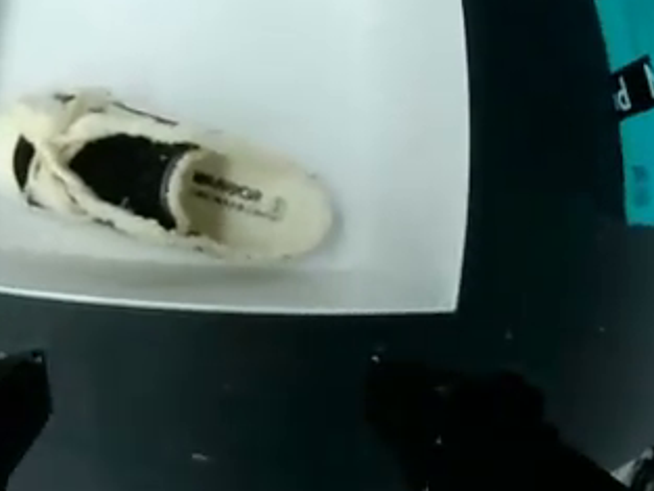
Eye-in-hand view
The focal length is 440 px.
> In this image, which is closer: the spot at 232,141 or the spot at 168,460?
the spot at 232,141
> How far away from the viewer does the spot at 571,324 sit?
18.1 in
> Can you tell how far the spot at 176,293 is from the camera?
8.6 in
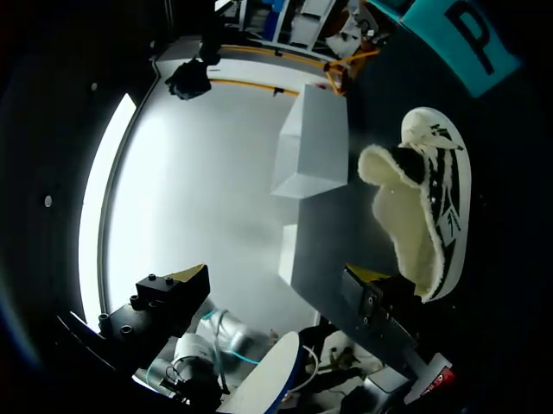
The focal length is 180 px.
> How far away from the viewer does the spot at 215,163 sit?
64.7 in
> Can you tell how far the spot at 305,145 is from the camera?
17.1 in
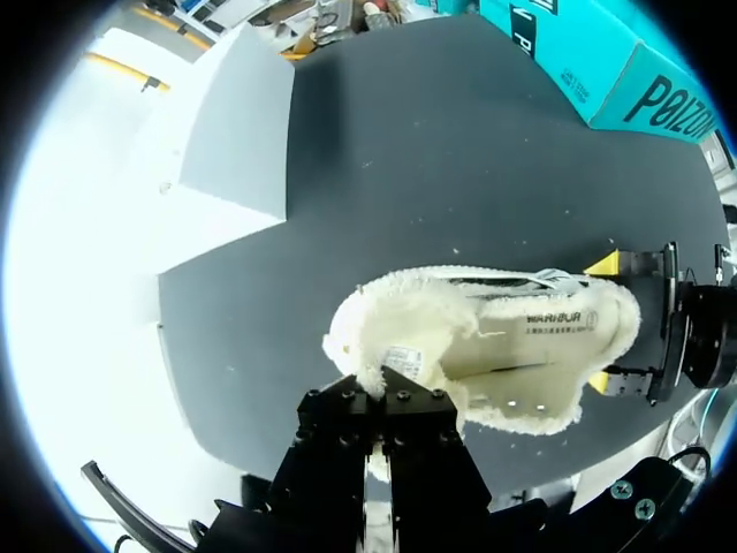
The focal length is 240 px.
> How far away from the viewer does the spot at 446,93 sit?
8.0 in
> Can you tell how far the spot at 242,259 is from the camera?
11.0 in
